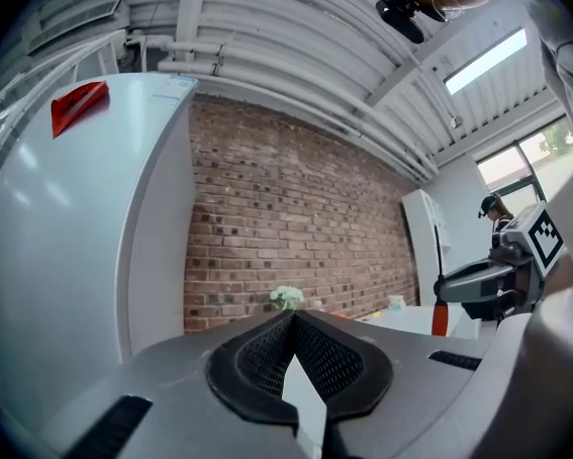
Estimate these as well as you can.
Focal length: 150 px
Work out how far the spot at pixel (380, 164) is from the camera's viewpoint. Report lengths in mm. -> 1748 millimeters
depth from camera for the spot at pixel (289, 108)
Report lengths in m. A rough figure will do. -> 1.27 meters
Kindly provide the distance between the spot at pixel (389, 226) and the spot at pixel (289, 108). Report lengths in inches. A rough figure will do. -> 61 inches
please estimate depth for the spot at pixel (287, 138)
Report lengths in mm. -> 1171 millimeters
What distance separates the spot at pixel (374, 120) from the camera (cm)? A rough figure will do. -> 128 centimeters
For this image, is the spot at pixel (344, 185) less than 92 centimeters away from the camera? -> No
